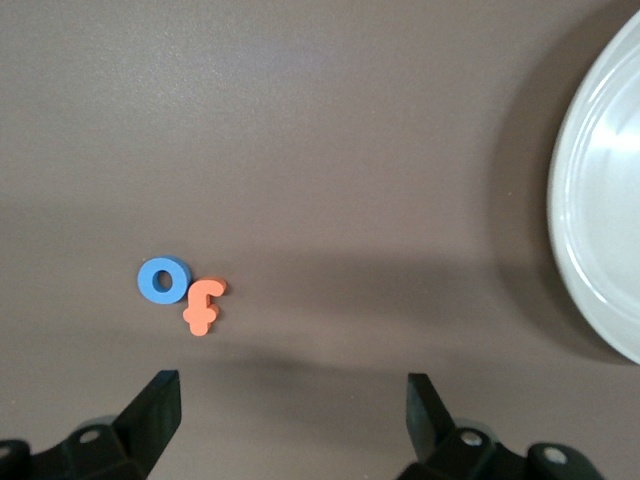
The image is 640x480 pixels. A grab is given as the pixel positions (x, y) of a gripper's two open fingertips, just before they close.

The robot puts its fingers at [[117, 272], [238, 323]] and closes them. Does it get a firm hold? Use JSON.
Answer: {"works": true}

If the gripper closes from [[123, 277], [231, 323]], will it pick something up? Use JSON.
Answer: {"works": true}

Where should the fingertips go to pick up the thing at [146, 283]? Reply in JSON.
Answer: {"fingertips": [[117, 278], [249, 288]]}

